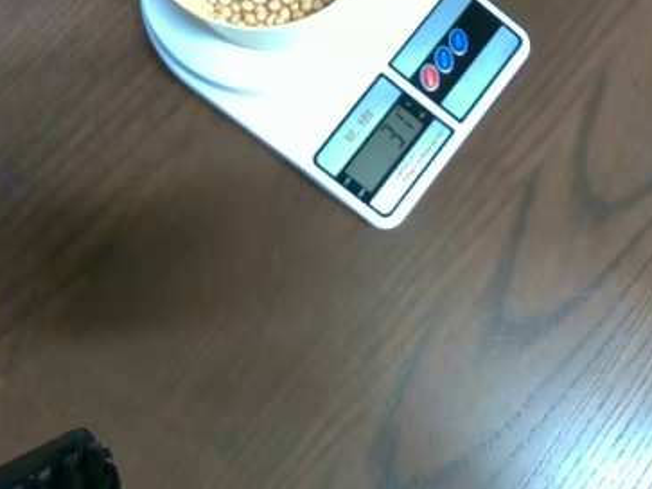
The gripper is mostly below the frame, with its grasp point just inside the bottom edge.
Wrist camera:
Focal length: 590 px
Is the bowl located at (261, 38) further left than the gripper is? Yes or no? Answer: Yes.
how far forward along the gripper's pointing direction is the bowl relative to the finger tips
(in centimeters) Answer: Roughly 24 cm ahead of the tips.
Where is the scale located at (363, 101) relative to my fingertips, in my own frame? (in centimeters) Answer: 2 cm left, 1 cm up and 28 cm forward from the fingertips.
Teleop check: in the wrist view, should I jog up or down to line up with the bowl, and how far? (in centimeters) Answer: Offset is 5 cm up.
